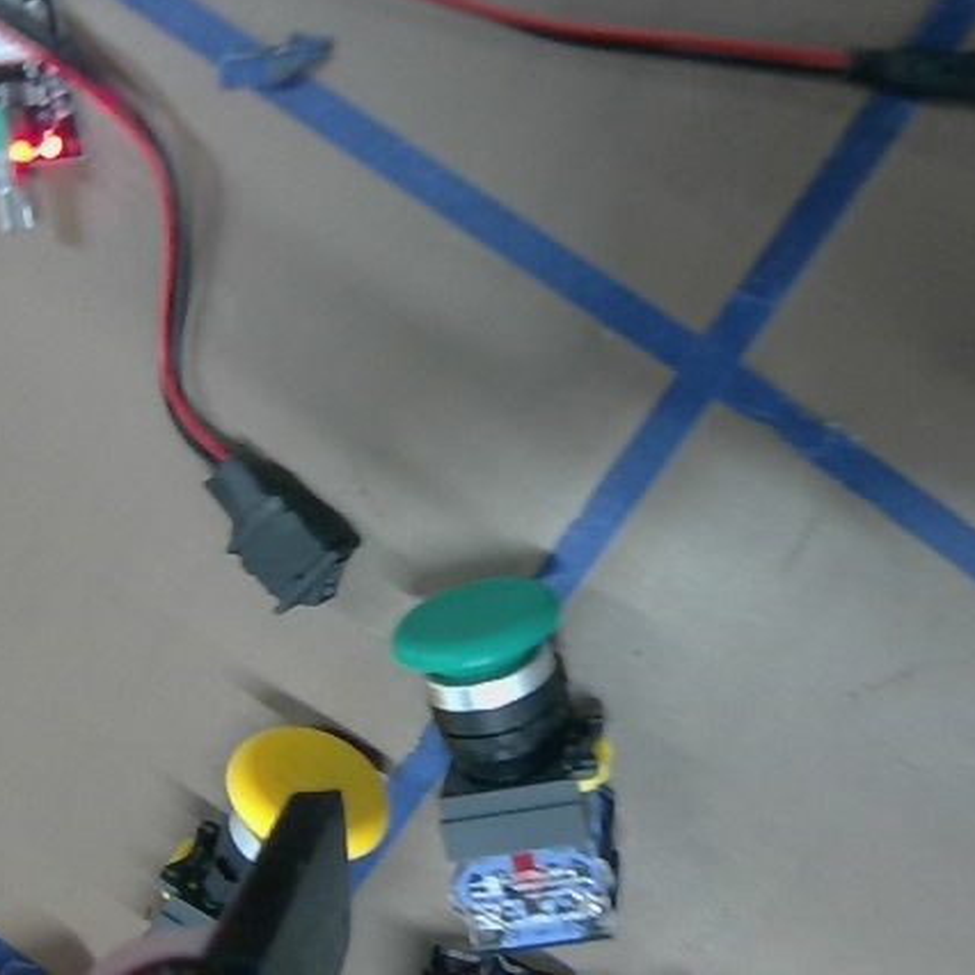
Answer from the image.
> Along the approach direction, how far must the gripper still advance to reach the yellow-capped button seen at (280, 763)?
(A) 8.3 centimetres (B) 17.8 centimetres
(A) 8.3 centimetres
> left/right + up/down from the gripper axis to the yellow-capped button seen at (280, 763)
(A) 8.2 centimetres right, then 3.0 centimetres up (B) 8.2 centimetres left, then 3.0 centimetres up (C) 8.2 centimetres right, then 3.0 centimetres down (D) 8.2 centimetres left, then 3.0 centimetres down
(D) 8.2 centimetres left, then 3.0 centimetres down
